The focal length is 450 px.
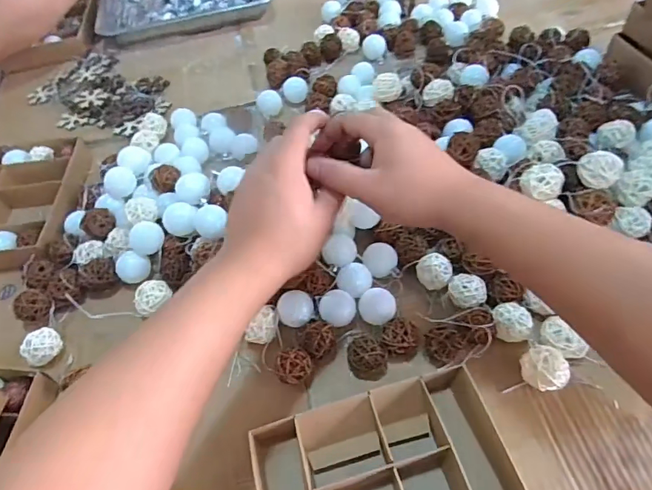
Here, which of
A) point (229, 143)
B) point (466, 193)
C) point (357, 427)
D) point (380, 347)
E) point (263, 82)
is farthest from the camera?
point (263, 82)

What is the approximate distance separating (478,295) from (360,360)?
14.0 centimetres

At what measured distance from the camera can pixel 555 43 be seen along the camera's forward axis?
2.213 feet

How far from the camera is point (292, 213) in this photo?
33.4 centimetres

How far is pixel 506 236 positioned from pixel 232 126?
476mm

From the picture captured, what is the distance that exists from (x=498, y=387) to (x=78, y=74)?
0.823 m

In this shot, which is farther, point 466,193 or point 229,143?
point 229,143

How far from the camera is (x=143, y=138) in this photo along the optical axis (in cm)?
66.5

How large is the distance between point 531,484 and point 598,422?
0.284 ft

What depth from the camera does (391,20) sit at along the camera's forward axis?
2.600 ft

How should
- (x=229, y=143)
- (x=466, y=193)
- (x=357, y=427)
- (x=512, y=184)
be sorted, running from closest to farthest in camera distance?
(x=466, y=193) < (x=357, y=427) < (x=512, y=184) < (x=229, y=143)

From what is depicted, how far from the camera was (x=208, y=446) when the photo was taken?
0.435m

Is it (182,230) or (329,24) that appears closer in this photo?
(182,230)

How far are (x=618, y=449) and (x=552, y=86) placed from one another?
45.2cm

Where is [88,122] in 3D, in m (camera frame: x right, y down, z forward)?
(-0.380, -0.197, 0.727)

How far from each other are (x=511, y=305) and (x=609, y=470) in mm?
160

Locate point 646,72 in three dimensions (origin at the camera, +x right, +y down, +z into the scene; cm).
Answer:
(42.9, -23.1, 60.6)

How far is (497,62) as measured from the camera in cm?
66.4

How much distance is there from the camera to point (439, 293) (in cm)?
50.3

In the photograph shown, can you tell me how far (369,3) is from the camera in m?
0.831

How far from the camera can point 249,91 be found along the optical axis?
2.490ft

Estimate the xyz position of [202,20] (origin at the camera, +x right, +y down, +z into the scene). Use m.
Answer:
(-0.235, -0.428, 0.865)

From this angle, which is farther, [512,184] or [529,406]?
[512,184]
